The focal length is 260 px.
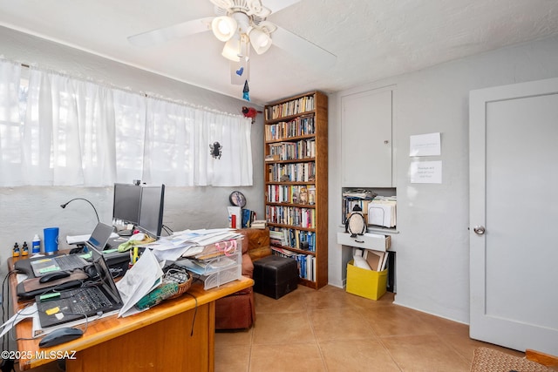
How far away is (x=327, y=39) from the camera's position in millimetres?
2031

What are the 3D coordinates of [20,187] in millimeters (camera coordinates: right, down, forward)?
(-1985, 13, 1969)

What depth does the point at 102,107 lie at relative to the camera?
7.52 feet

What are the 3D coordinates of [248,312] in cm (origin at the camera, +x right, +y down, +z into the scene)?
(-28, 112, 228)

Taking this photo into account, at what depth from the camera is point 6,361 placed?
68.8 inches

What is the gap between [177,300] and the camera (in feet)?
3.94

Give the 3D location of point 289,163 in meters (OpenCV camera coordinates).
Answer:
(0.14, -0.32, 3.56)

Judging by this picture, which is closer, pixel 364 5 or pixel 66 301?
pixel 66 301

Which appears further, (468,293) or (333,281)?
(333,281)

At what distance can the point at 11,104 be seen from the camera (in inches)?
74.0

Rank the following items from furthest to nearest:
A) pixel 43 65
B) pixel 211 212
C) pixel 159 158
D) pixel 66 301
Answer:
1. pixel 211 212
2. pixel 159 158
3. pixel 43 65
4. pixel 66 301

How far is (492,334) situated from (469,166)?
1.39 m

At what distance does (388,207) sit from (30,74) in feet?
11.2

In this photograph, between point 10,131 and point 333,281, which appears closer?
point 10,131

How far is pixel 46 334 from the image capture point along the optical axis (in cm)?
91

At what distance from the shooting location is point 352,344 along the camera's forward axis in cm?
210

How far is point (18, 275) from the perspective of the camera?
1494mm

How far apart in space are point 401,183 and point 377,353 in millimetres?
1616

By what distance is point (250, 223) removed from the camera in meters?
3.44

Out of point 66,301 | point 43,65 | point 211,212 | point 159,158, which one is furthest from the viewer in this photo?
point 211,212

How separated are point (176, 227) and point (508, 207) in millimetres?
3116

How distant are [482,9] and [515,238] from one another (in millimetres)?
1699

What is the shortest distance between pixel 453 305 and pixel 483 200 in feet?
3.47
